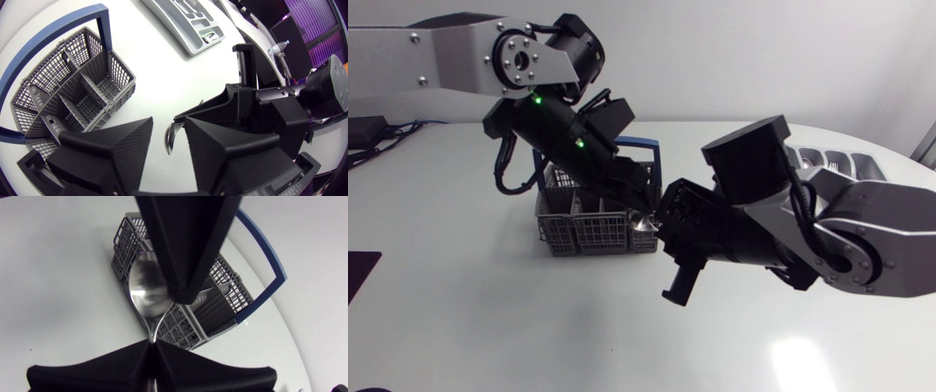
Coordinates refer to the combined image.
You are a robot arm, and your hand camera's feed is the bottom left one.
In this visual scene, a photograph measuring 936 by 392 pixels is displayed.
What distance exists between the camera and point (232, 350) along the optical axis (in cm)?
35.5

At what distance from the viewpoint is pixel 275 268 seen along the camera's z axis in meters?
0.171

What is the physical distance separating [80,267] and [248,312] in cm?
28.9

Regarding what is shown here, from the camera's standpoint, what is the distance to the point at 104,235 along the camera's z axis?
0.360 metres

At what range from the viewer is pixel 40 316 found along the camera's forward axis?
0.203 metres

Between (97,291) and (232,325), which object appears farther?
(97,291)

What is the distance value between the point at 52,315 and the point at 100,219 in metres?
0.285

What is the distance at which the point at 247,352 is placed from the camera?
0.378 m

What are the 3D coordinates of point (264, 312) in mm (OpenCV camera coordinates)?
(303, 59, 519)

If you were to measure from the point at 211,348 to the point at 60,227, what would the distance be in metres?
0.421

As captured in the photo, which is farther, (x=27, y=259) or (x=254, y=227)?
(x=27, y=259)

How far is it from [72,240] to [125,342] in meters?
0.241

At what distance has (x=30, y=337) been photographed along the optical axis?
179 mm

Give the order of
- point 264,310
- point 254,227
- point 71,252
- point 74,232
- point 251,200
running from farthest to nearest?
point 251,200
point 264,310
point 74,232
point 71,252
point 254,227

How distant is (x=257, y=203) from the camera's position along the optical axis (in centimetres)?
57.3

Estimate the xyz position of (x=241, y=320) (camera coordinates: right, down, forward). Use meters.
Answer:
(0.089, 0.035, 0.216)

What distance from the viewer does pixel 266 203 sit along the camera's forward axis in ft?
1.773

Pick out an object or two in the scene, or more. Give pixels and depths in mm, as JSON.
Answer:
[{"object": "shiny steel spoon", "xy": [148, 290], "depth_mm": 102}]
